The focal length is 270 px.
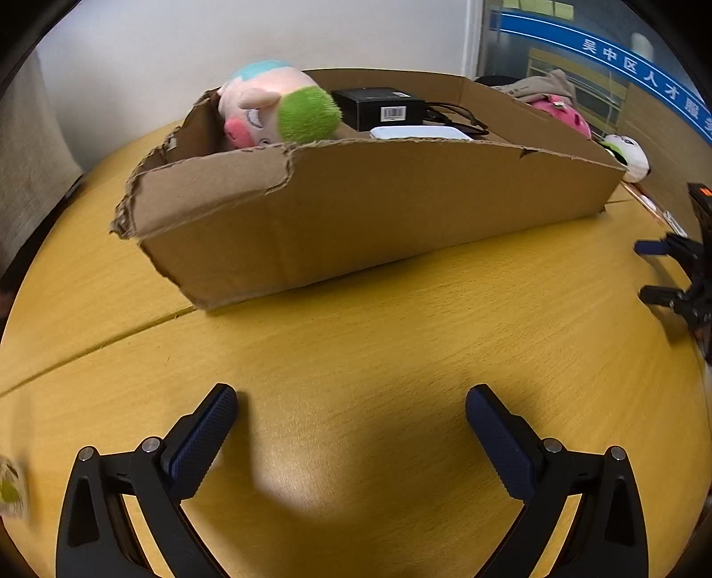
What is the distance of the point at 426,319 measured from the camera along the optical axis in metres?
0.137

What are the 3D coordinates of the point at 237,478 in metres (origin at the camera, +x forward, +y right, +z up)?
(0.090, -0.047, -0.071)

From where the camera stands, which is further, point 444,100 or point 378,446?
point 444,100

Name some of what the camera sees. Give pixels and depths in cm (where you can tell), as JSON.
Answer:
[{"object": "torn cardboard box", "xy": [356, 214]}, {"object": "yellow wooden table", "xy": [356, 356], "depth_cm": 12.5}, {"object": "green tuft", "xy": [310, 115]}, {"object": "barcode", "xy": [394, 113]}, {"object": "white plush", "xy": [630, 154]}]

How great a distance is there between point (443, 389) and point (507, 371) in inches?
1.46

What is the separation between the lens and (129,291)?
0.148m

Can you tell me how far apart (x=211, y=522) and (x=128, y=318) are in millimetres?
133

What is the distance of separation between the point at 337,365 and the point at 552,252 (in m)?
0.187

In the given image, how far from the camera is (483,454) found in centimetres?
9.6

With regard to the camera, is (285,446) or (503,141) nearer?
(285,446)

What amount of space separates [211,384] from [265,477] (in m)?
0.050

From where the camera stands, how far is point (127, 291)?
148 mm

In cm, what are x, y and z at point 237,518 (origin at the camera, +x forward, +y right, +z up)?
(7.9, -4.6, -8.6)

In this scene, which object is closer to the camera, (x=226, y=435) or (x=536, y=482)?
(x=536, y=482)

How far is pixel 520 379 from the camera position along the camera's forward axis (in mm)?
116

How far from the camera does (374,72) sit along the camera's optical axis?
0.313 meters

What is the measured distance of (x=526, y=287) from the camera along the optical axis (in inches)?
5.93

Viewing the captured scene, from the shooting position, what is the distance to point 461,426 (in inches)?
4.11
